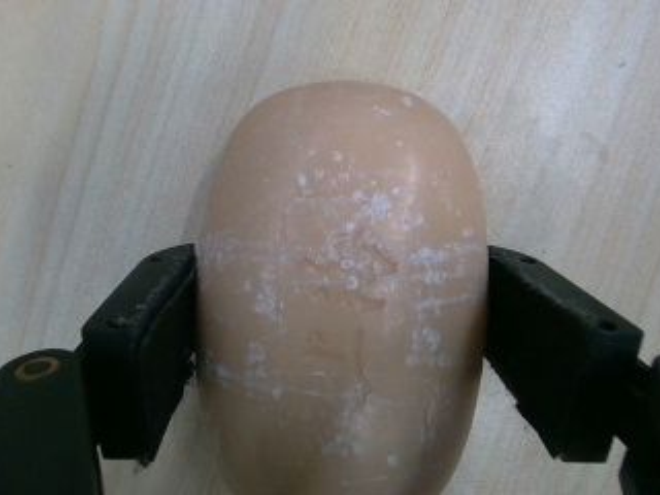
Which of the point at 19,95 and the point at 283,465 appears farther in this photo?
the point at 19,95

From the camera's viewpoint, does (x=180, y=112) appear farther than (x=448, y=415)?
Yes

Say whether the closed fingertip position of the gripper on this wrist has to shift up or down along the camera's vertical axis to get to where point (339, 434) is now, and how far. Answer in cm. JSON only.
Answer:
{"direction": "down", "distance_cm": 2.3}

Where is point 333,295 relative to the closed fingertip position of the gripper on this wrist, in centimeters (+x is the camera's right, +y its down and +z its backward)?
(-0.1, 0.1, 4.3)

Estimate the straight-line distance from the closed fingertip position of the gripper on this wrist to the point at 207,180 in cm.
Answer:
3.9

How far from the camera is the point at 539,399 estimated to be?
0.077 metres

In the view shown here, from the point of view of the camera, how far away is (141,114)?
0.342 feet

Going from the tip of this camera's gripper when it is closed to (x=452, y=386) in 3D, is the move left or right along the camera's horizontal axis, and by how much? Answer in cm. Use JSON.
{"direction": "right", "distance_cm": 1.9}

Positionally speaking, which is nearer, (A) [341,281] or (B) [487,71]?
(A) [341,281]

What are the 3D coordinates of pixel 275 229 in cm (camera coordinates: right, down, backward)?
(-0.9, -0.3, -7.2)

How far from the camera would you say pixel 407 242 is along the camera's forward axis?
73 mm

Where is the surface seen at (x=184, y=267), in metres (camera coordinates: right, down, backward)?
(-0.027, 0.004, -0.081)

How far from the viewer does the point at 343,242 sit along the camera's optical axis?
2.79 inches

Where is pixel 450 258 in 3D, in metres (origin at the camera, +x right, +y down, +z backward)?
(0.020, 0.002, -0.076)

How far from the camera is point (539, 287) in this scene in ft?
0.255

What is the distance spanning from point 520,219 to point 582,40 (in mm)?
45

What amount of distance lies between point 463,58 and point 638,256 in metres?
0.063

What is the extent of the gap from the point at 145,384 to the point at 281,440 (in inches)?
0.90

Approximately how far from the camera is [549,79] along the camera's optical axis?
109mm

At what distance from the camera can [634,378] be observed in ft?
0.226

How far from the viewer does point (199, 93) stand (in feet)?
0.344

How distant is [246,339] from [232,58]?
0.070 m

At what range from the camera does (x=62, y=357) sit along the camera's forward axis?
0.063m

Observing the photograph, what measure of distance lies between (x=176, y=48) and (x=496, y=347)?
0.320ft

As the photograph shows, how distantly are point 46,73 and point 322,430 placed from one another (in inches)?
4.09
